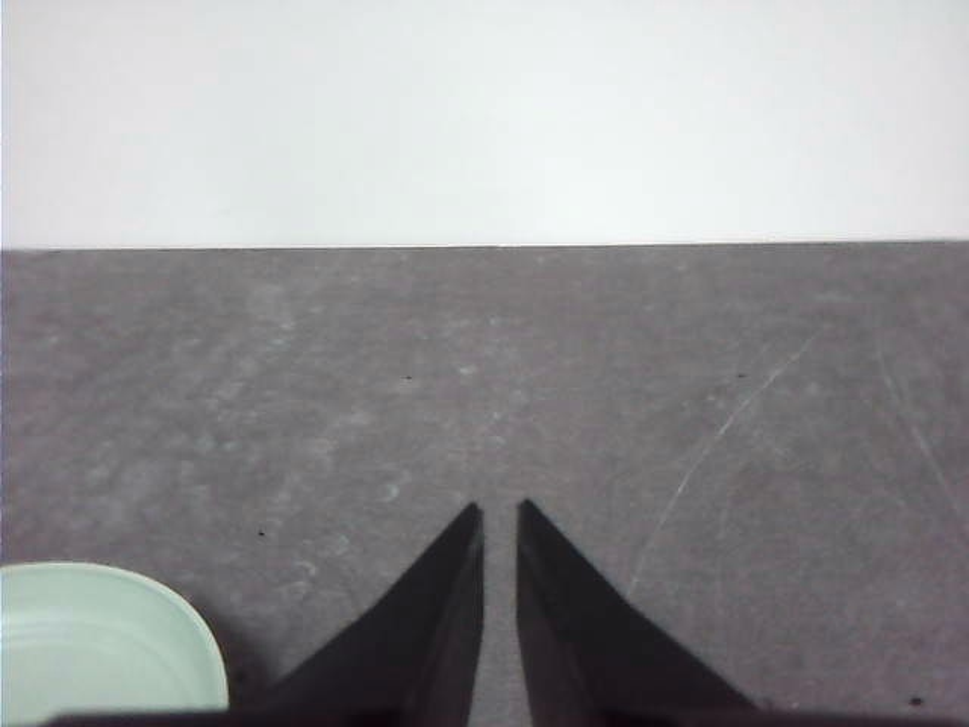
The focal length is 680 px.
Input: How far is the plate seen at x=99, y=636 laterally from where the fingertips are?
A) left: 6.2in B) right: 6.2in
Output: A
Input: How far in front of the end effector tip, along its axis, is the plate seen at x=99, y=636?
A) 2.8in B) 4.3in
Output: B
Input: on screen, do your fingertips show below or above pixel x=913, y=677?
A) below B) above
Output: B
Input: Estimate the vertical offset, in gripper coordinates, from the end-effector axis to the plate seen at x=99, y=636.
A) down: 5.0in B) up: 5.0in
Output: A
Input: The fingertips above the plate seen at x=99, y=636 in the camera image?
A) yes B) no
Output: A
